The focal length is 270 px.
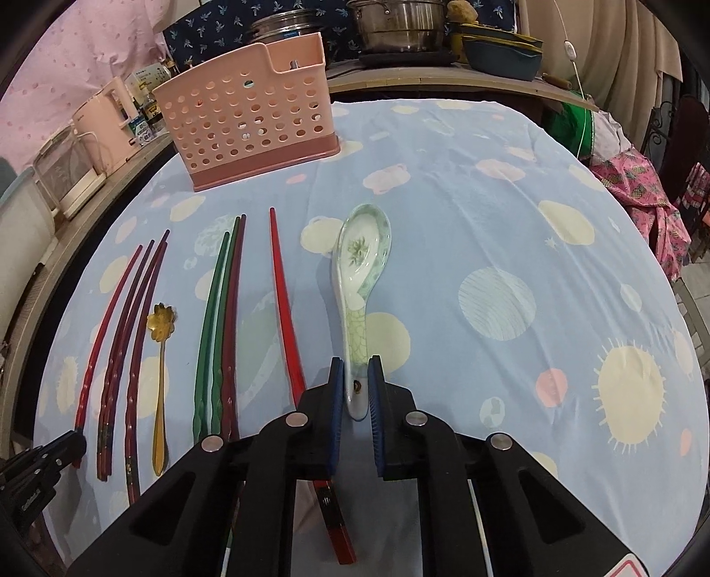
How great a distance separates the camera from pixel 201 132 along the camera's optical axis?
22.0cm

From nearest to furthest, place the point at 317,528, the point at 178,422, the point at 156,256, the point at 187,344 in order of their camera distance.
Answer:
1. the point at 317,528
2. the point at 178,422
3. the point at 187,344
4. the point at 156,256

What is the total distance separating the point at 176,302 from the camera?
0.574ft

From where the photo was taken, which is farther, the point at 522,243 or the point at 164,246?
the point at 164,246

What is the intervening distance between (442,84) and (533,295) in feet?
1.83

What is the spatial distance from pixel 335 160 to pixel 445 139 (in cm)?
12.9

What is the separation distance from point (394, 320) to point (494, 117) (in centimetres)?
38.1

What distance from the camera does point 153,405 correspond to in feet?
0.42

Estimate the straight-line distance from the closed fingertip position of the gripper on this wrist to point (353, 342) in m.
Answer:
0.02

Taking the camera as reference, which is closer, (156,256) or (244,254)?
(244,254)

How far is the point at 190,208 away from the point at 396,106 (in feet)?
1.10

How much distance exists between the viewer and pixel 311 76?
0.20 m

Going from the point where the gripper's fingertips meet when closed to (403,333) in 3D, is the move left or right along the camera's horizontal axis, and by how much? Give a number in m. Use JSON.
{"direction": "right", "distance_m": 0.022}

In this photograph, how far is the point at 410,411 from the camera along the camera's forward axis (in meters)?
0.08

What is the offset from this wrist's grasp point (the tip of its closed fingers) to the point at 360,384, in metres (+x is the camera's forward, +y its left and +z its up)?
(-0.008, 0.000, -0.003)

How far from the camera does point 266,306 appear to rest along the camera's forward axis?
0.16 metres

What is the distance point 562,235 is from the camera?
157 mm

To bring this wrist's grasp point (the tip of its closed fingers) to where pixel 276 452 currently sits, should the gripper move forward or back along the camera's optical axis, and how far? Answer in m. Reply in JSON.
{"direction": "back", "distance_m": 0.071}

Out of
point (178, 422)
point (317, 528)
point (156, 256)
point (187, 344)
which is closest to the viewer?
point (317, 528)

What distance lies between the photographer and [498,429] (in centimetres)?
10.1

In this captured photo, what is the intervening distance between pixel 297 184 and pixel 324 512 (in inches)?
9.75

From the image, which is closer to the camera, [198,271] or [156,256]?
[198,271]

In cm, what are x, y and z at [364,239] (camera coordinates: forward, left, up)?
(16.0, -0.4, 3.5)

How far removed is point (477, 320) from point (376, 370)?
0.206 feet

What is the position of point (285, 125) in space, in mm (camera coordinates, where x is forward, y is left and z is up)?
(234, 73, 177)

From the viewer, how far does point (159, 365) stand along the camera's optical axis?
0.15 m

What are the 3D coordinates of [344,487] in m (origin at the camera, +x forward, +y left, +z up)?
(0.098, 0.005, -0.081)
